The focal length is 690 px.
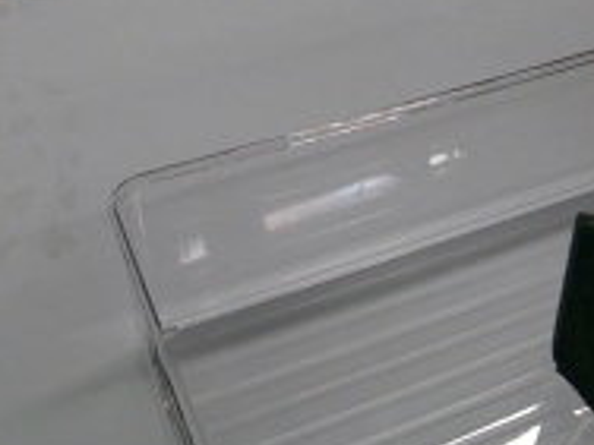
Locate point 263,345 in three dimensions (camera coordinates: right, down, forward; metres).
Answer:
(-0.015, 0.052, 0.291)

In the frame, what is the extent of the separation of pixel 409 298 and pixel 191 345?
4.72 inches

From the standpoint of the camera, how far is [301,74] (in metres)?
0.443

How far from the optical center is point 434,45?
0.470m

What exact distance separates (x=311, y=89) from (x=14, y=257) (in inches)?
8.77

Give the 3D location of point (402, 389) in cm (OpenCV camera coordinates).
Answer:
(4.3, 7.0, 29.8)

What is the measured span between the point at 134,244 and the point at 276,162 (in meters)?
0.123

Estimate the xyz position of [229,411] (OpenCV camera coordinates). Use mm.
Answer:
(-26, 72, 259)

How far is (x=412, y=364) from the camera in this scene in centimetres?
31.1

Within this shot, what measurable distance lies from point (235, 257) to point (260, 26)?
0.208m

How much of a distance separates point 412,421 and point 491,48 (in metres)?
0.279

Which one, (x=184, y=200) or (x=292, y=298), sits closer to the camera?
(x=292, y=298)

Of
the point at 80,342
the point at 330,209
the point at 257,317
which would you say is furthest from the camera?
the point at 330,209

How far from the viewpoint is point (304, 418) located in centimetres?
26.9

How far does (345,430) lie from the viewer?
0.271 m

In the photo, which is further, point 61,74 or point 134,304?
point 61,74

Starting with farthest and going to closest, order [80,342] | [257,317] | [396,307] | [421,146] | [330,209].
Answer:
[421,146] → [330,209] → [396,307] → [257,317] → [80,342]

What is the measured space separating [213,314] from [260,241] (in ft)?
0.200

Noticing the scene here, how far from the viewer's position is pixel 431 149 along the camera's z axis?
0.461 metres

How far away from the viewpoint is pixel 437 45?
471 millimetres

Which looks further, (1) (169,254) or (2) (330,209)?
(2) (330,209)

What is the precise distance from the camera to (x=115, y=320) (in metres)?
0.275

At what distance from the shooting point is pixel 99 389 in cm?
24.7
